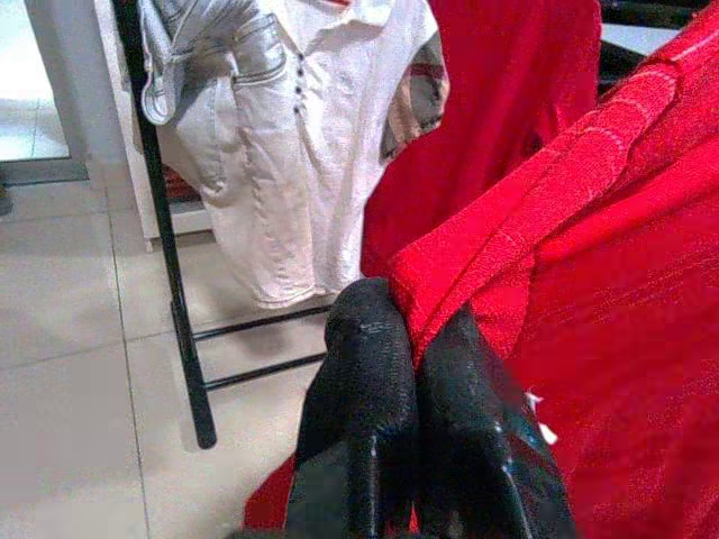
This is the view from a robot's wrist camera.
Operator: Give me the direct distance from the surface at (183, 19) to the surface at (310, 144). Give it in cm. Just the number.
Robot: 27.1
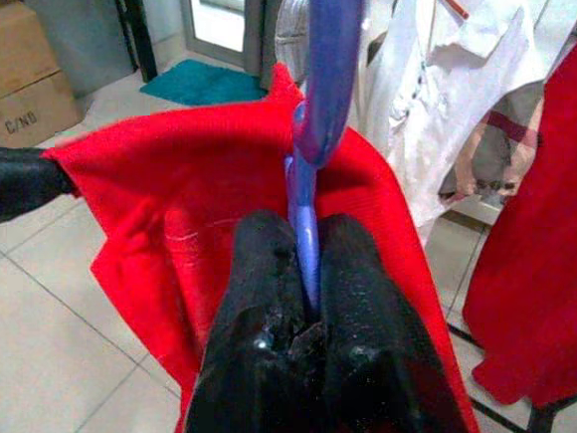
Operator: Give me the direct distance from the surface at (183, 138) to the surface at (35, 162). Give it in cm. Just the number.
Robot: 7.5
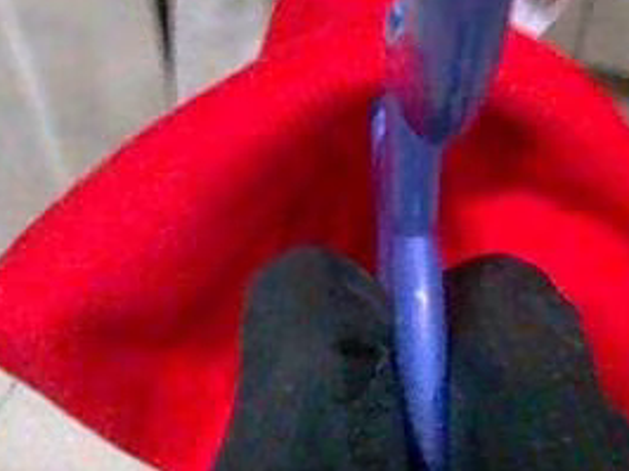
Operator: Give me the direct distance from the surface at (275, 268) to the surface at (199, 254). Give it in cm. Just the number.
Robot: 2.9
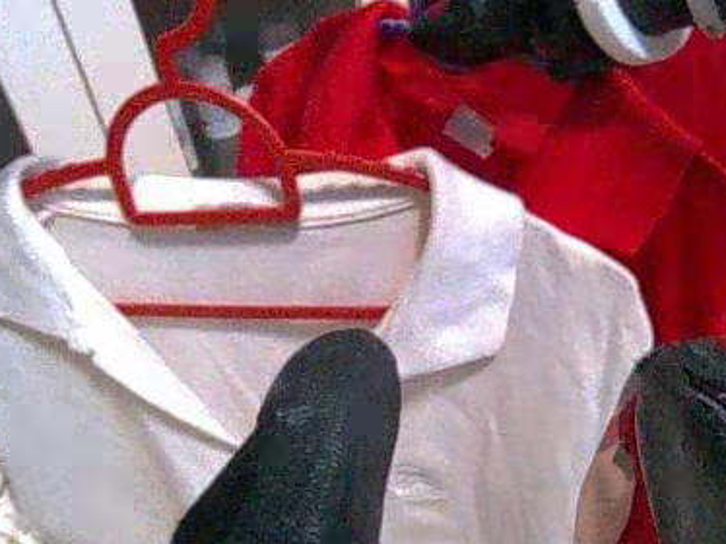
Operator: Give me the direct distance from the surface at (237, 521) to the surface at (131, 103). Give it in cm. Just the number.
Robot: 24.0
